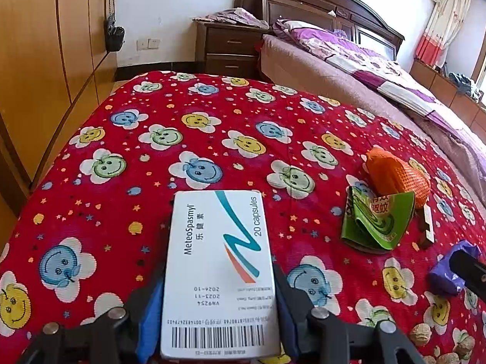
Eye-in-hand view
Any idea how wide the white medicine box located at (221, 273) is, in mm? 47 mm.
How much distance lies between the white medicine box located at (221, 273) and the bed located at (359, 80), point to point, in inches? 49.3 in.
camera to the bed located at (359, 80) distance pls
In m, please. 0.910 m.
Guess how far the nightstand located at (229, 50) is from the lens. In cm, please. 137.3 cm.
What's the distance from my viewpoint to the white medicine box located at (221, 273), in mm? 100 mm.
